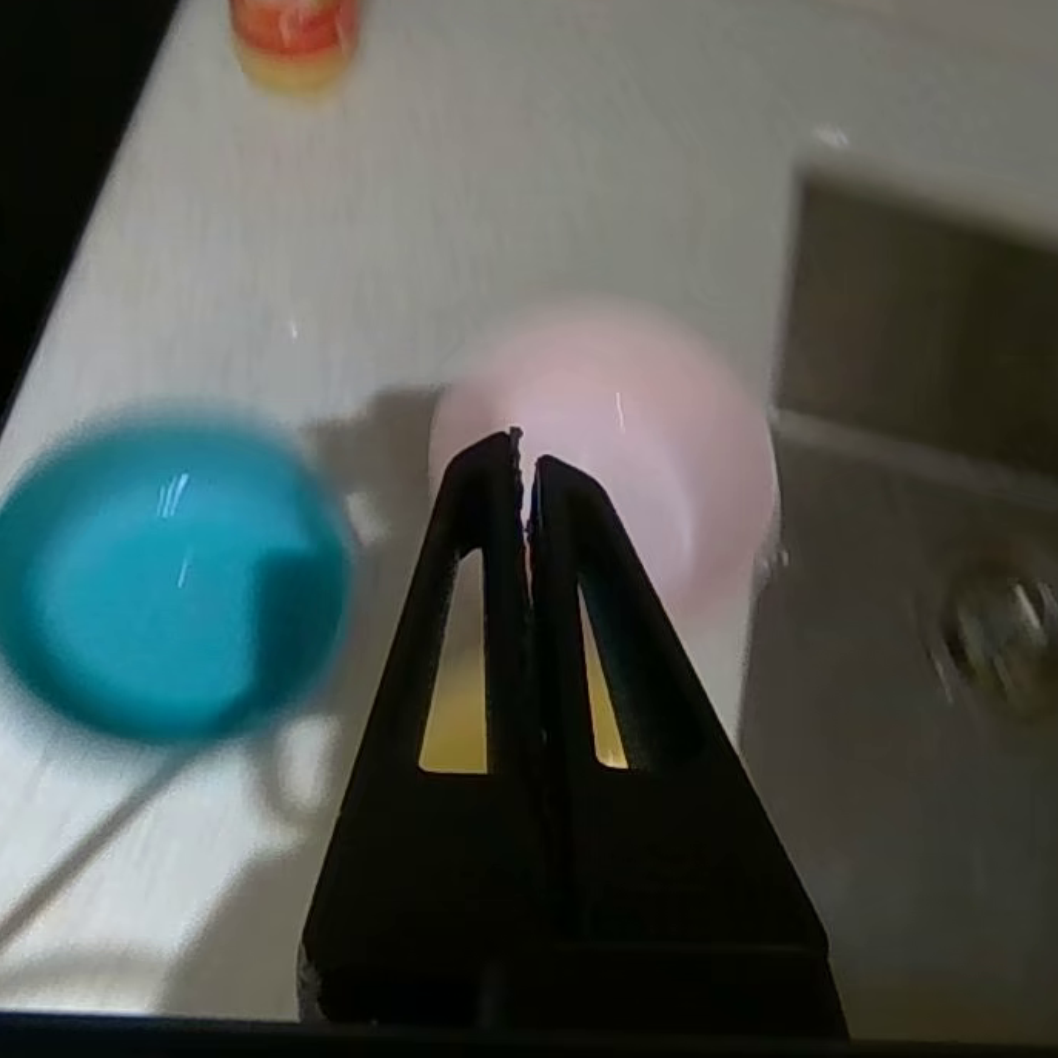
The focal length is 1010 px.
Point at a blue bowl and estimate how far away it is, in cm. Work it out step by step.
Pixel: (154, 565)
Endpoints: (163, 413), (163, 743)
Size in the image = 743 − 413 = 330 px
Real size ≈ 10.3 cm
Distance from the camera = focal length × real size ÷ size in the image = 1010 × 10.3 ÷ 330 = 31.5 cm
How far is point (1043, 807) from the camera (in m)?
0.58
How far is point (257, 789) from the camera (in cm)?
30.7
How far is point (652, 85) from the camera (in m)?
0.43
